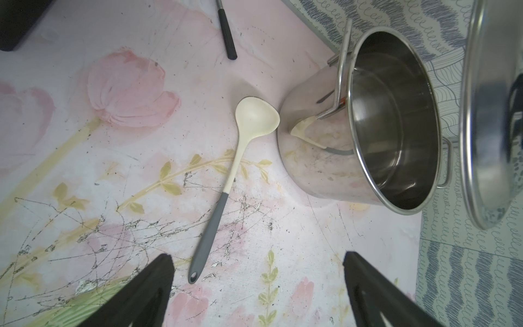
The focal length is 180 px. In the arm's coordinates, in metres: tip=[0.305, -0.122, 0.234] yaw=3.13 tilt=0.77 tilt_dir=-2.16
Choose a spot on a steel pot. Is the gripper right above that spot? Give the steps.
Steel pot: pixel (342, 131)
Going straight down, the gripper lands at: (192, 215)
Gap right in the picture ≈ 0.150 m
Gap up in the picture ≈ 0.103 m
Picture right, in the arm's axes = (cos(yaw), sin(yaw)) = (cos(3.13), sin(3.13)) = (-1.000, 0.012)
Picture up, in the arm's axes = (-sin(yaw), cos(yaw)) = (-0.012, -1.000)
Move = gap right × picture right + gap up × picture up = 0.150 × (-1.000, 0.012) + 0.103 × (-0.012, -1.000) = (-0.151, -0.101) m
New position = tip + move = (0.305, -0.122) + (-0.151, -0.101) = (0.154, -0.223) m
Distance to move = √((-0.151)² + (-0.101)²) = 0.182 m
Lined up (within 0.02 m)? 0.182 ≥ 0.02, so no
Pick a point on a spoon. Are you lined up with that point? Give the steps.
Spoon: pixel (257, 115)
Going straight down, the gripper lands at: (192, 215)
Gap right in the picture ≈ 0.098 m
Gap up in the picture ≈ 0.160 m
Picture right, in the arm's axes = (cos(yaw), sin(yaw)) = (cos(3.13), sin(3.13)) = (-1.000, 0.012)
Picture up, in the arm's axes = (-sin(yaw), cos(yaw)) = (-0.012, -1.000)
Move = gap right × picture right + gap up × picture up = 0.098 × (-1.000, 0.012) + 0.160 × (-0.012, -1.000) = (-0.100, -0.159) m
New position = tip + move = (0.305, -0.122) + (-0.100, -0.159) = (0.205, -0.281) m
Distance to move = √((-0.100)² + (-0.159)²) = 0.188 m
Lined up (within 0.02 m)? 0.188 ≥ 0.02, so no
